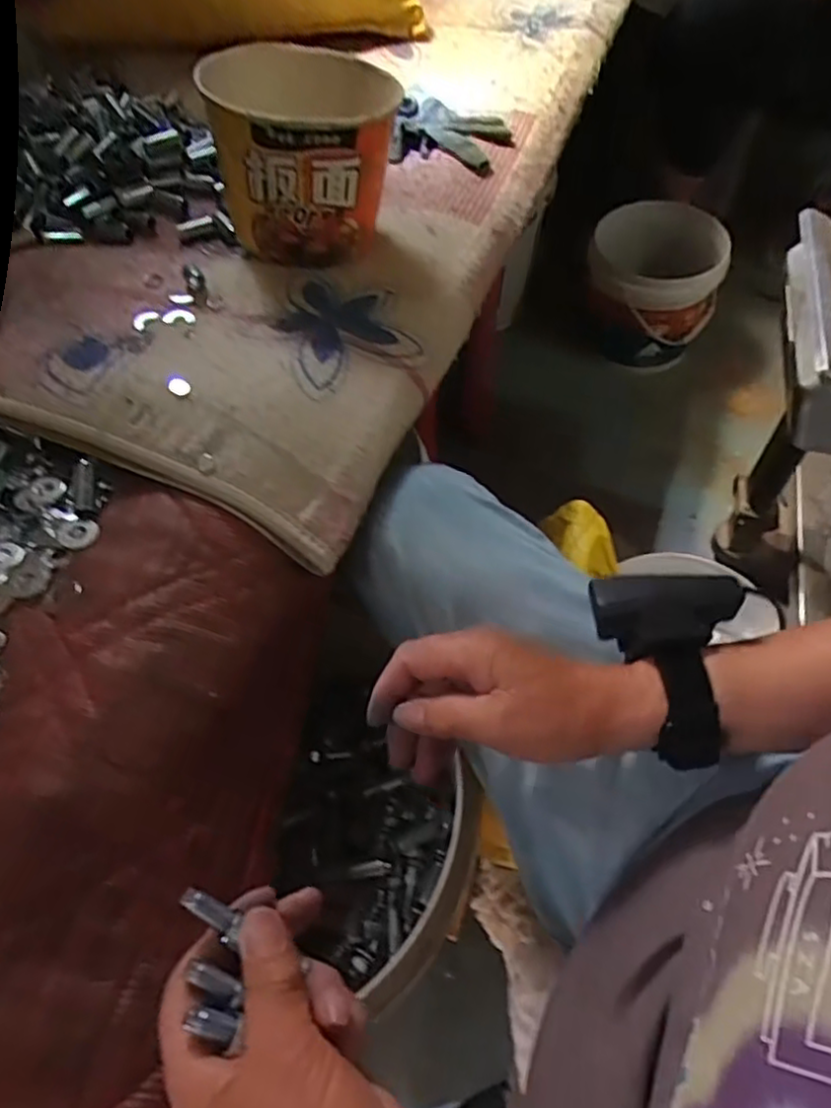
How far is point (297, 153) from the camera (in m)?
0.467
